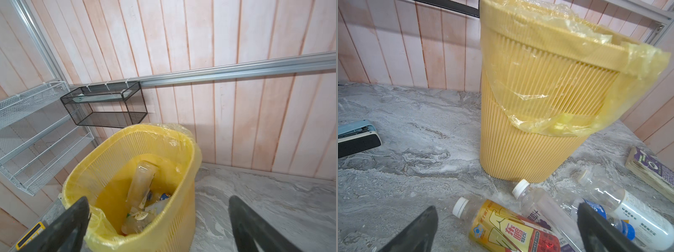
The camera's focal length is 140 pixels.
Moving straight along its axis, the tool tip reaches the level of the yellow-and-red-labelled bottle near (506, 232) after 7.0 centimetres.
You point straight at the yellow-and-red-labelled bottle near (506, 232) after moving 0.0 centimetres to the right and 14.3 centimetres down.
